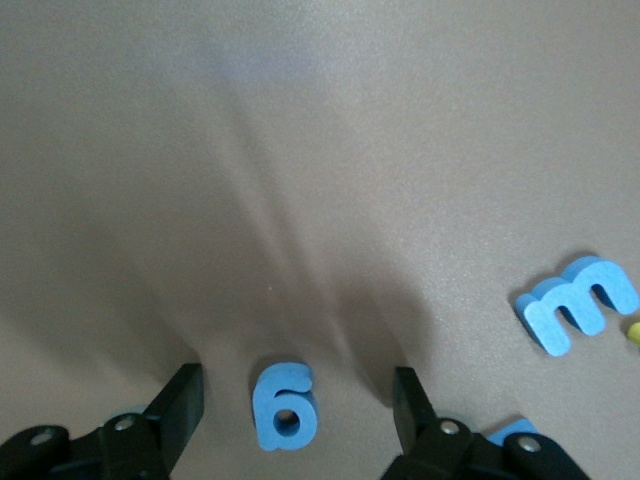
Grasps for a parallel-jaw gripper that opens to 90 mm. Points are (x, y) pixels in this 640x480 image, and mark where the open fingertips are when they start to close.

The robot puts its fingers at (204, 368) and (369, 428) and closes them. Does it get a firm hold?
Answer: Yes

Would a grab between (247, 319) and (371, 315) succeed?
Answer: No

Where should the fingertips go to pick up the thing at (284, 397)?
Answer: [[228, 406], [346, 400]]

